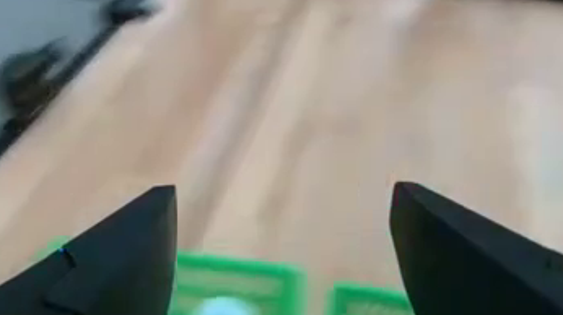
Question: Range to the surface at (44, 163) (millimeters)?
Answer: 426

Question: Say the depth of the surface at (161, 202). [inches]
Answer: 3.7

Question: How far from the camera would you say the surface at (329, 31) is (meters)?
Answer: 0.604

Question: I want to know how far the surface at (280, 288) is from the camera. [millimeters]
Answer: 330

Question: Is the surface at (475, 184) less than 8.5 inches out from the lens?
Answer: no

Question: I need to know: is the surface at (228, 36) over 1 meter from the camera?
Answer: no

